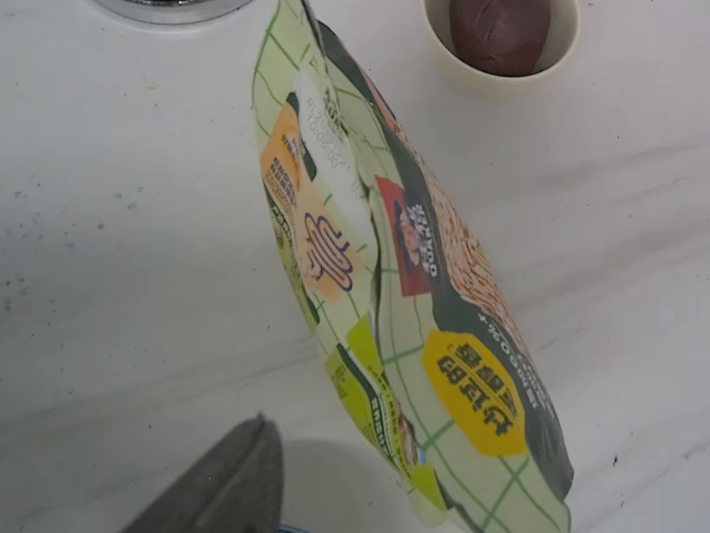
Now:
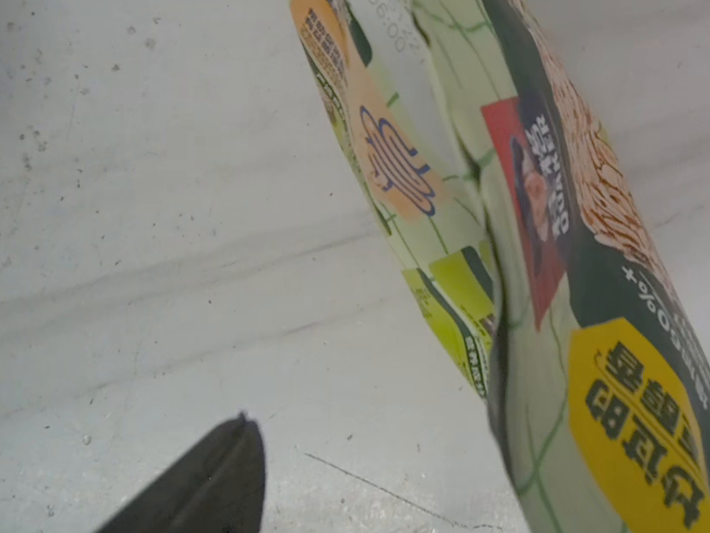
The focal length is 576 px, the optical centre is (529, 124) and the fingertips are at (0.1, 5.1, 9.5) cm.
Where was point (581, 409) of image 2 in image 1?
[433, 366]
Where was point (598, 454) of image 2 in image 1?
[442, 387]
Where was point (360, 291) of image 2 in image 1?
[288, 411]
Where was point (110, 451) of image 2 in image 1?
out of view
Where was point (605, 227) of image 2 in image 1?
[470, 294]
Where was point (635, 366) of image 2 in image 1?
[475, 357]
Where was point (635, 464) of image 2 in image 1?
[466, 398]
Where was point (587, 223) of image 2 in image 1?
[454, 285]
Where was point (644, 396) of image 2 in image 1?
[479, 371]
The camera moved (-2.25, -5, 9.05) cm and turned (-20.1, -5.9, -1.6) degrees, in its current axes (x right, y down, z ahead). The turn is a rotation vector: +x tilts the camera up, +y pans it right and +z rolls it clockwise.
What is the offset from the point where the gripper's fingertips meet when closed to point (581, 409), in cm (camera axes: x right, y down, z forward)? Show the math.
Match in image 1: (433, 366)
Lens distortion: small
Corrected for the turn = (433, 366) rotated by (20.1, 5.9, 1.6) degrees = (495, 148)
Disparity in y = 148 - 409 = -261 px
Pixels from centre = 148 - 124 = 24 px
Depth = (focal length × move down - pixels from centre × move ahead) / disparity = (576 × (-5) - 24 × 9.05) / (-261) = (-2880 - 217.2) / (-261) = -3097.2 / (-261) = 11.9 cm
Right of the camera ≈ 1.1 cm
Down from the camera ≈ 5.5 cm
From the fingertips = (right, down, depth) - fingertips = (1.1, 5.5, 11.9) - (0.1, 5.1, 9.5) = (1.0, 0.4, 2.4) cm
Between the fingers? no
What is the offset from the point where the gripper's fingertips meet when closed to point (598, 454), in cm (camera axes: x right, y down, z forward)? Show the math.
Match in image 1: (442, 387)
Lens distortion: small
Corrected for the turn = (442, 387) rotated by (20.1, 5.9, 1.6) degrees = (503, 166)
Disparity in y = 166 - 454 = -288 px
Pixels from centre = 166 - 124 = 42 px
Depth = (focal length × move down - pixels from centre × move ahead) / disparity = (576 × (-5) - 42 × 9.05) / (-288) = (-2880 - 380.1) / (-288) = -3260.1 / (-288) = 11.3 cm
Right of the camera ≈ 1.3 cm
Down from the camera ≈ 6.0 cm
From the fingertips = (right, down, depth) - fingertips = (1.3, 6.0, 11.3) - (0.1, 5.1, 9.5) = (1.2, 0.9, 1.8) cm
Between the fingers? maybe
